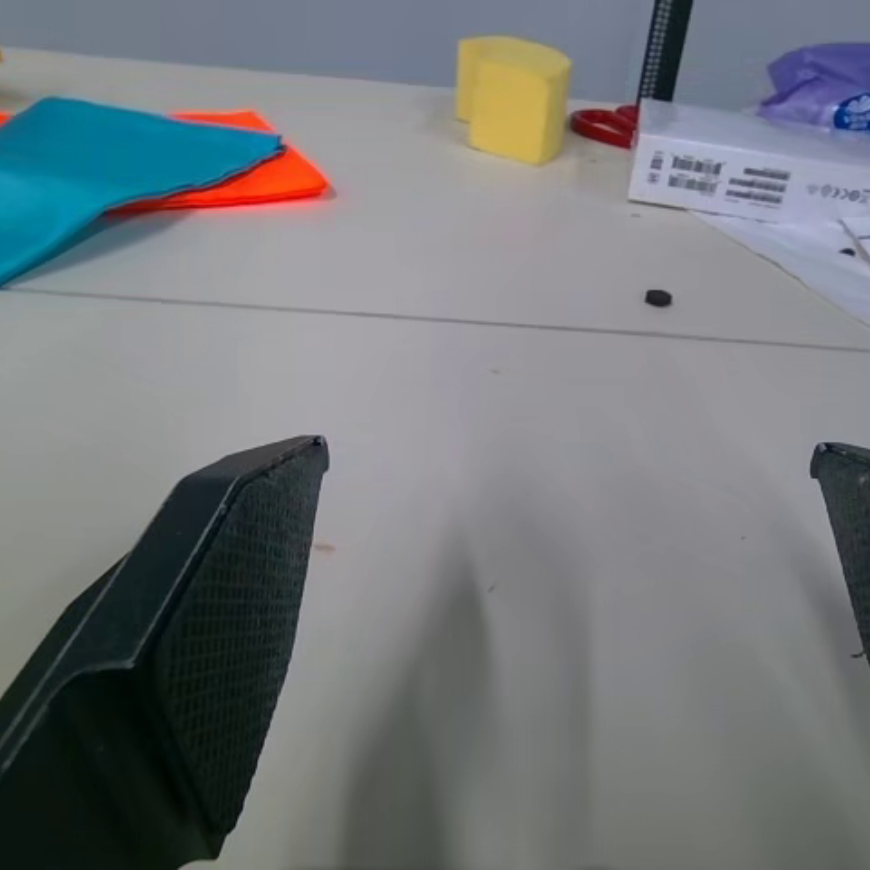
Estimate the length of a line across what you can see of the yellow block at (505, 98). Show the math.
True size ~ 5.8 cm
Edges: (468, 92), (565, 108)
Size in the image = sqrt((565 - 468)**2 + (108 - 92)**2) = 98 px
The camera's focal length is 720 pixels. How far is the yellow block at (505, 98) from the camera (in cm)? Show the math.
Depth = focal length * true size / size in the image = 720 * 5.8 / 98 = 42.6 cm
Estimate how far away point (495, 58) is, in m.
0.422
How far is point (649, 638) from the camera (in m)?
0.146
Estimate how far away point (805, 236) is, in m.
0.368
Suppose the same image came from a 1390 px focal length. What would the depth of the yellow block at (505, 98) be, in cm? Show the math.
Depth = focal length * true size / size in the image = 1390 * 5.8 / 98 = 82.3 cm
